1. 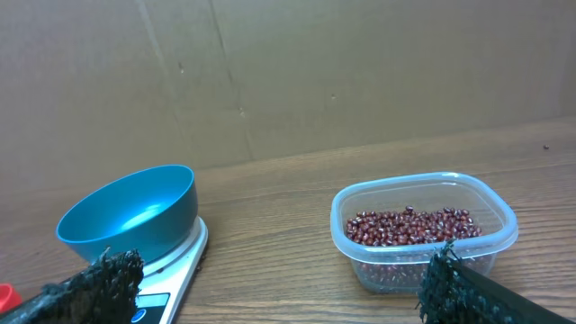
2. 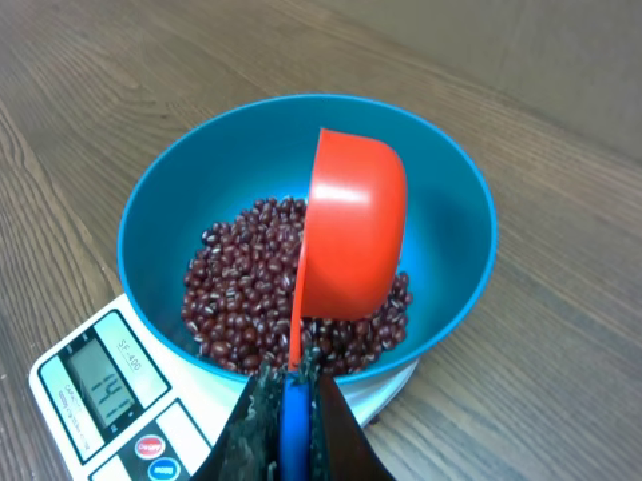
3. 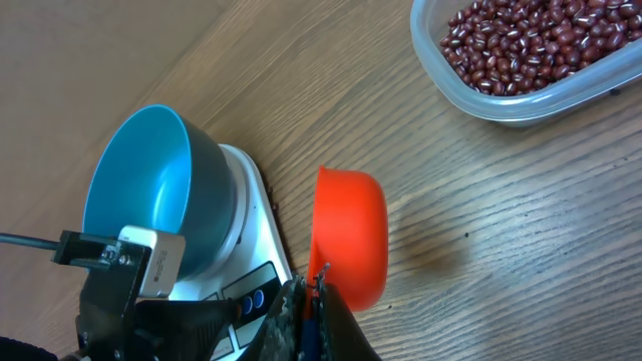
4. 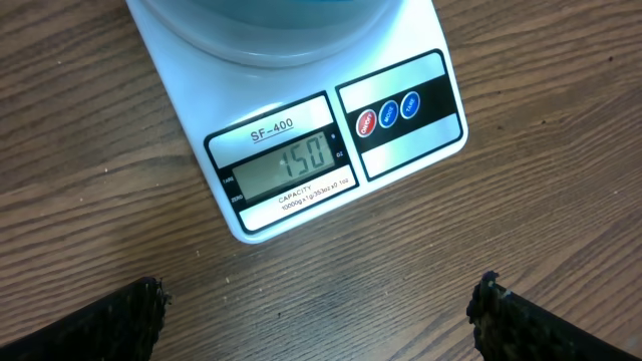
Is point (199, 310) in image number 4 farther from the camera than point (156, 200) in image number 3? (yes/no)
No.
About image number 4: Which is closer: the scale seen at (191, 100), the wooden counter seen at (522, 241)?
The scale.
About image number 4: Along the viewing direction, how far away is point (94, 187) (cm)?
Around 17.0 centimetres.
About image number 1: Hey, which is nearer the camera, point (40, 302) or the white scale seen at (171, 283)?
Point (40, 302).
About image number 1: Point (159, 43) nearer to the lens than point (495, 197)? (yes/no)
No.
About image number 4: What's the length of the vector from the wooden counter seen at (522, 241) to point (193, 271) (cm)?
Around 21.8 centimetres.
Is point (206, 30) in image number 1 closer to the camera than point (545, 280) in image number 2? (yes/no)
No.
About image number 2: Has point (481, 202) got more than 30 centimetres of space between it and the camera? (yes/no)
No.
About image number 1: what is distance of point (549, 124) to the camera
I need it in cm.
Around 52.1 centimetres.
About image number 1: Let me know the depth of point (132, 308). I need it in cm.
Around 9.0 centimetres.
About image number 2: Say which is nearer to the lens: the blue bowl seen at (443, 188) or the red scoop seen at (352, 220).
The red scoop.
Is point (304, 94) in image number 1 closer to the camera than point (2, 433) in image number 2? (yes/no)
No.
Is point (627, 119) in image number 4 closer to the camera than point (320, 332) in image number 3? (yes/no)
No.
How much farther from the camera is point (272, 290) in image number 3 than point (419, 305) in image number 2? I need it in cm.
5.0 centimetres.
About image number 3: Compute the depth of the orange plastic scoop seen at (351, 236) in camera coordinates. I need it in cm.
Around 11.6 centimetres.
